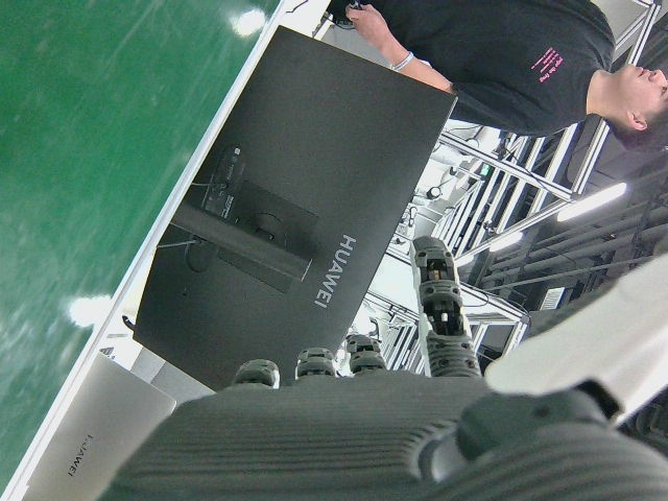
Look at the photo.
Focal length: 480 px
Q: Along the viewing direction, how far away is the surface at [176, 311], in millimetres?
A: Approx. 761 millimetres
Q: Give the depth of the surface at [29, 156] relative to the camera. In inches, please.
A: Approx. 6.4 inches
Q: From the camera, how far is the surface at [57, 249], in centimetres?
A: Approx. 20.0 centimetres
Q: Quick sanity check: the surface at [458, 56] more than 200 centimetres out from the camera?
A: Nope
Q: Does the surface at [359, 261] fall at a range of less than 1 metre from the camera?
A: Yep
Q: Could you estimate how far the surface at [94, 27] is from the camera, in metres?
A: Approx. 0.168 metres
